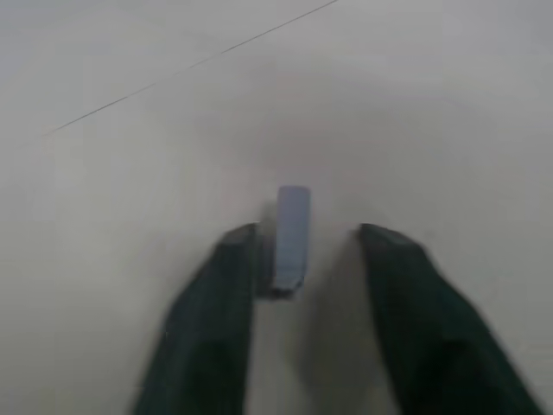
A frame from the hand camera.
**Find the distance between the point at 312,334 and the camera. Use cm.**
8.6

**Is the cap at pixel 290,229 less than 6cm out from the lens? Reply YES or NO.**
NO

**How far back from the point at 206,277 is the point at 94,116 along the optical axis? Use cm.**
6.5

**How much distance separates the camera from the point at 398,397? Use cm.**
7.4

**Distance from camera to the point at 450,296: does it exceed 20cm? Reply YES or NO.**
NO

**Report the depth value at the point at 297,225. Use cm.**
9.0

